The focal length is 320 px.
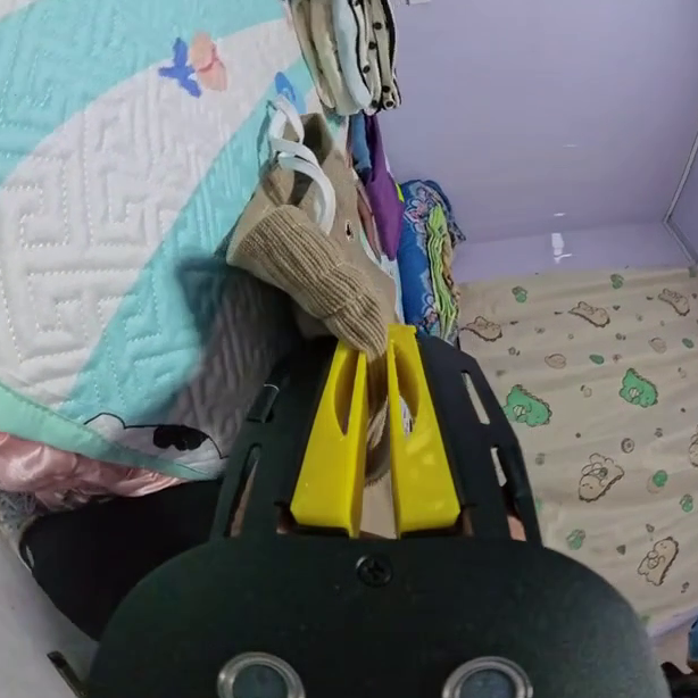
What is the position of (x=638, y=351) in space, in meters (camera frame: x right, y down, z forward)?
(1.641, 0.053, 1.347)

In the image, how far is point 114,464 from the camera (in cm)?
17.5

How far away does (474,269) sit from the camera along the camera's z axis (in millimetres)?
2018

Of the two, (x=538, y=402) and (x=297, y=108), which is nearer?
(x=297, y=108)

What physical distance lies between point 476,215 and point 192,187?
219.2 centimetres

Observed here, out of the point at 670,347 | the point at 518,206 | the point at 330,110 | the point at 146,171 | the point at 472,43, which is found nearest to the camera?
the point at 146,171

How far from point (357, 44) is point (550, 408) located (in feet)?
5.539

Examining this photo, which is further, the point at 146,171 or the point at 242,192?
the point at 242,192

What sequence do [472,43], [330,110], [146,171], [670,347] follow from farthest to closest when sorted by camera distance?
1. [670,347]
2. [472,43]
3. [330,110]
4. [146,171]

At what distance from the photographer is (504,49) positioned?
100.1 cm

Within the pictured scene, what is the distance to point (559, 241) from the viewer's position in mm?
1927

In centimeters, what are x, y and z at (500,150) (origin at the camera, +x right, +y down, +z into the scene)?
(88.3, -117.3, 151.8)

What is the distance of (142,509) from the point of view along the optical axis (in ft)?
0.653

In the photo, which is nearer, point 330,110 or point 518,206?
point 330,110

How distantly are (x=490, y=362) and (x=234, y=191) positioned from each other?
5.445ft

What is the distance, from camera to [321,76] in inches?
18.61

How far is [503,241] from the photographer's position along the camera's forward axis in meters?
2.081

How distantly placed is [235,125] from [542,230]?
246.4 cm

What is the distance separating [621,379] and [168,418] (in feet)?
6.432

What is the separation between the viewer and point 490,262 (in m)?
2.019

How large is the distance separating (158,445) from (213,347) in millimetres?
72

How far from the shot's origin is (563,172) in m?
1.560

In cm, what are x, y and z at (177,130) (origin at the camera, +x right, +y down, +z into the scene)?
(-11.0, -13.0, 15.2)
